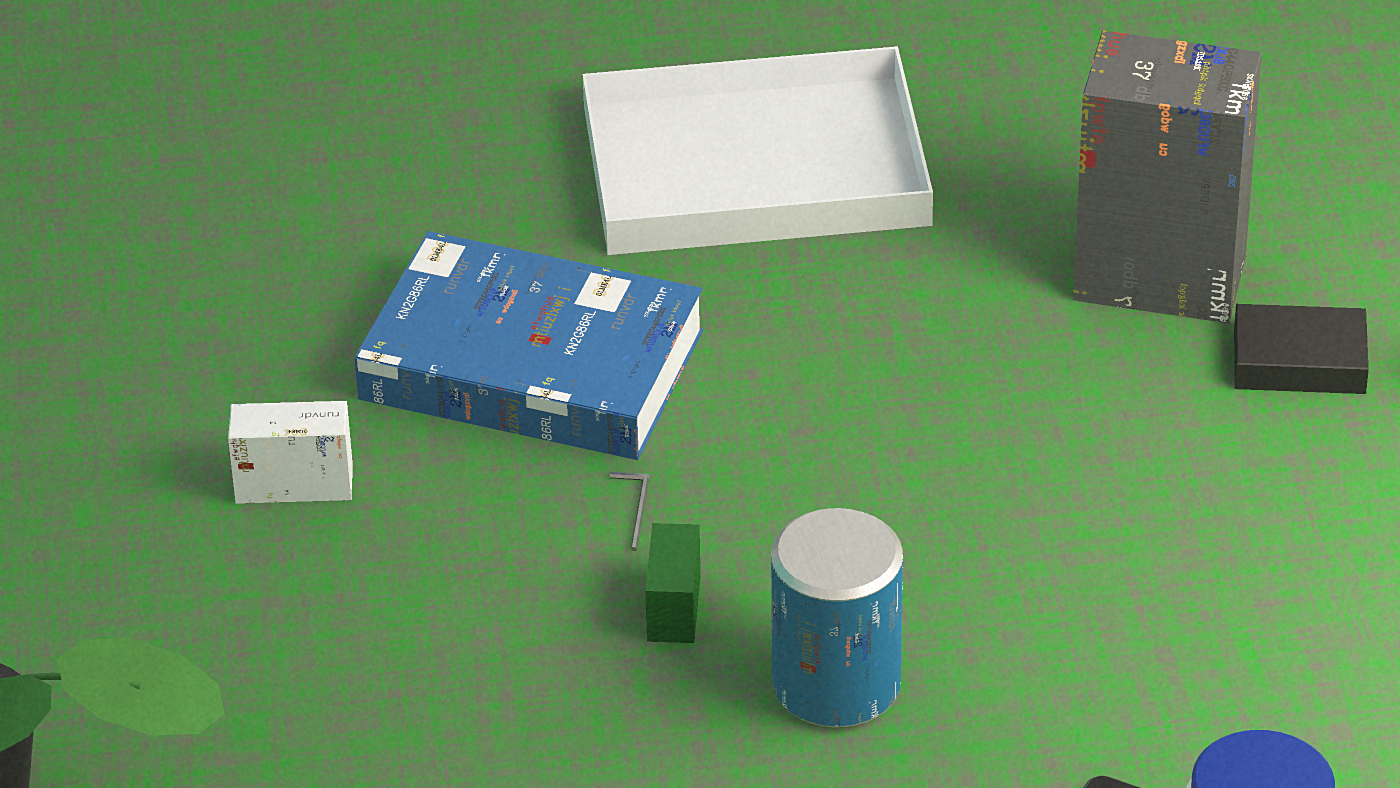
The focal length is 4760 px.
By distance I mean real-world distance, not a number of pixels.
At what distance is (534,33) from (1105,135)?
479mm

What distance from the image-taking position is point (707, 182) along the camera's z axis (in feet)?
10.097

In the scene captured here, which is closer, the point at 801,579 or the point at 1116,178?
the point at 801,579

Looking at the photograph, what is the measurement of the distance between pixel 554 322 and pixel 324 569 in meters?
0.226

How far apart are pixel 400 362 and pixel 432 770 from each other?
312 millimetres

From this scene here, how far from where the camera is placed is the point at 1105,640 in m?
2.768

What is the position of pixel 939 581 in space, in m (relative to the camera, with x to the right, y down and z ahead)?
(0.141, 0.111, 2.806)

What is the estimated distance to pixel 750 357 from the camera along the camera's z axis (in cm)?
295.6

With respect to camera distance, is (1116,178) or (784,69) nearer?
(1116,178)

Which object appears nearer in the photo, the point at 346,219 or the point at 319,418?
the point at 319,418

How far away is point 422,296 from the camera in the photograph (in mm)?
2950

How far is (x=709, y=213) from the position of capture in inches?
118.79

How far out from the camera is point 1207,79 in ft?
9.467

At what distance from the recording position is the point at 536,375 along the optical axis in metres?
2.894

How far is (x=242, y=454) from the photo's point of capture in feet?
9.311

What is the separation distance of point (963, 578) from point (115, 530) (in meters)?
0.508

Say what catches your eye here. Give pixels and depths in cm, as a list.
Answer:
- can [836, 617]: 265.5 cm

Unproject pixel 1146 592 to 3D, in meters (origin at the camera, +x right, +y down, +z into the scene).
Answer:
(0.262, 0.117, 2.796)
